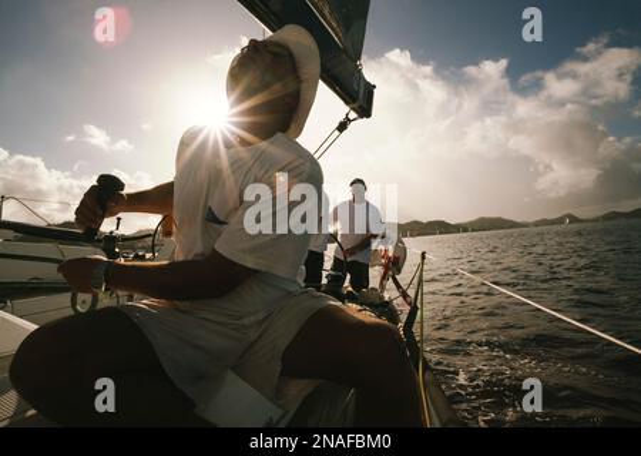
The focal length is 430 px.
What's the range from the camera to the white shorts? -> 0.909 m.
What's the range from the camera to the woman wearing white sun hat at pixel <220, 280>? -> 0.894 m.
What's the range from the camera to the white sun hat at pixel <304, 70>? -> 1.177 m.
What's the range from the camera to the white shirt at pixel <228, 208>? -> 1.018 m.
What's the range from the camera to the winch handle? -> 1.163 m.
